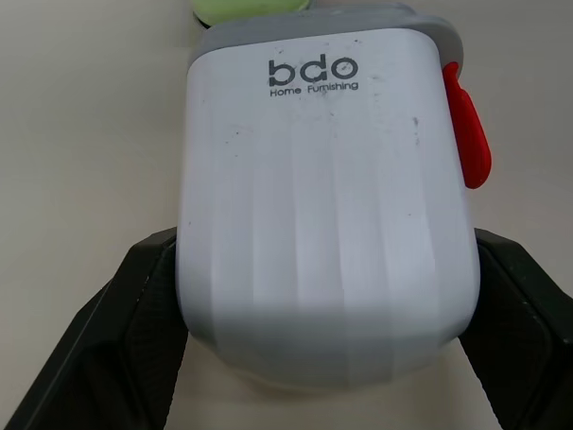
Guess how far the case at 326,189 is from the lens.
Around 7.2 cm
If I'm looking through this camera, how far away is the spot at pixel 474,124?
Around 9.0 cm
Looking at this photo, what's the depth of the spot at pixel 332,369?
Around 6.8 cm
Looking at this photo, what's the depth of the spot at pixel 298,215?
Around 7.0 cm
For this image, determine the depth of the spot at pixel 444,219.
Around 7.0 cm
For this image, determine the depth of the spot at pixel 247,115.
Around 7.9 cm
